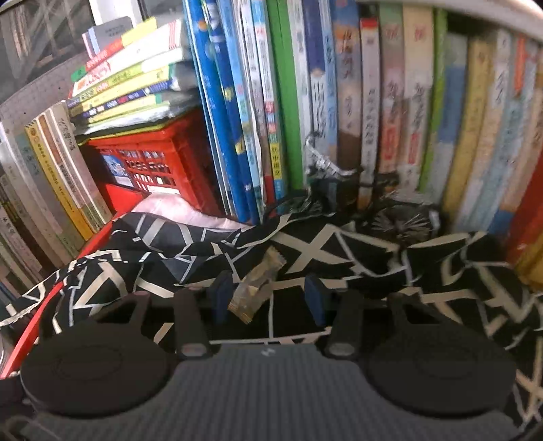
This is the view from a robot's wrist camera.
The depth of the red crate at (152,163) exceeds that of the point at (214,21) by 13.0 cm.
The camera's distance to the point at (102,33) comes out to 34.2 cm.
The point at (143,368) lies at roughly 4.5 cm from the camera.
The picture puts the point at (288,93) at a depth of 20.0 cm.
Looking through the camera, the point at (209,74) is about 18.9 cm away.
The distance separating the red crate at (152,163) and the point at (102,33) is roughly 39.5 cm.
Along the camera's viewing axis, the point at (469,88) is 14.5 cm out.
